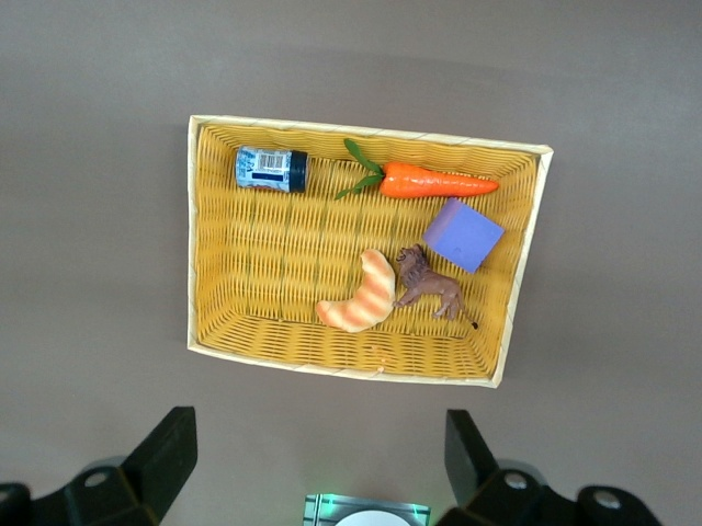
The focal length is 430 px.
If the robot finishes with the purple block located at (462, 235) and moves on to the striped croissant located at (354, 315), is its sideways motion in the image to the right or left?
Answer: left
Would the purple block located at (462, 235) mostly fit inside a crop of the image's right half?
Answer: yes
